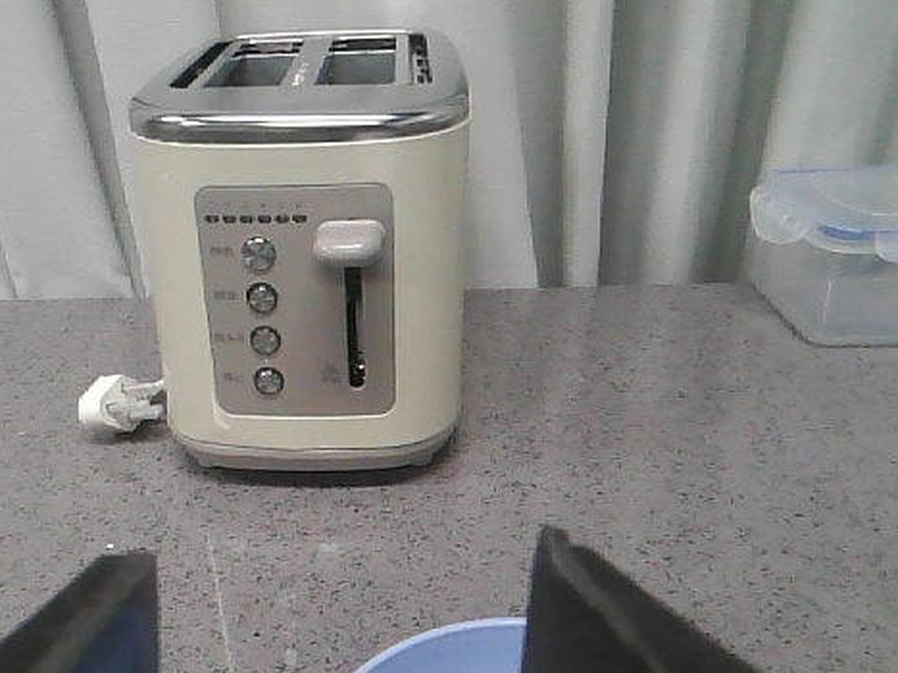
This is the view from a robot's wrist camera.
Prompt: Not the length, the width: how wide is the cream toaster?
(a) 7 centimeters
(b) 14 centimeters
Response: b

Prompt: The cream toaster or the white plug at pixel (114,404), which one's closer?
(a) the white plug
(b) the cream toaster
Response: b

Prompt: What is the direct line distance between the white plug at pixel (114,404) and the cream toaster at pixel (302,154)?
(a) 74 centimeters
(b) 37 centimeters
(c) 146 centimeters
(d) 19 centimeters
Response: d

